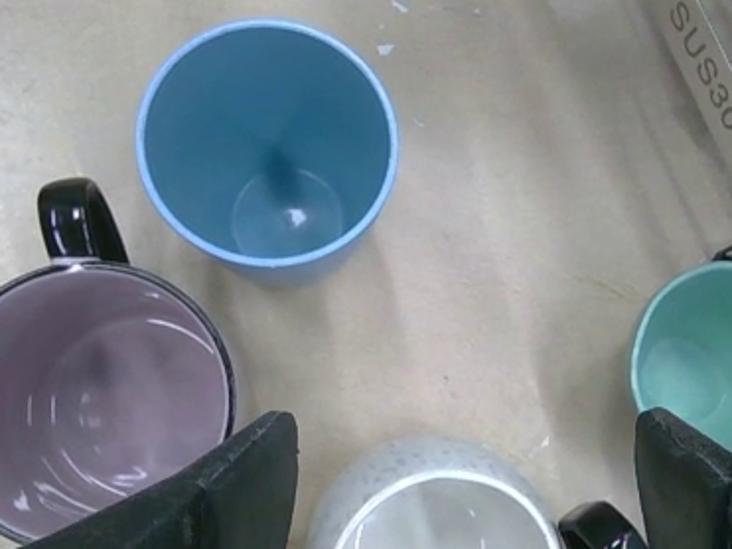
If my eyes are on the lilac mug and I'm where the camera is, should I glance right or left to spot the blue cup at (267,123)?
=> right
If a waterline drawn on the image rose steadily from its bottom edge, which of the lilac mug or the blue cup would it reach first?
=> the lilac mug
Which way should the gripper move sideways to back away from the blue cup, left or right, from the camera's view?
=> right
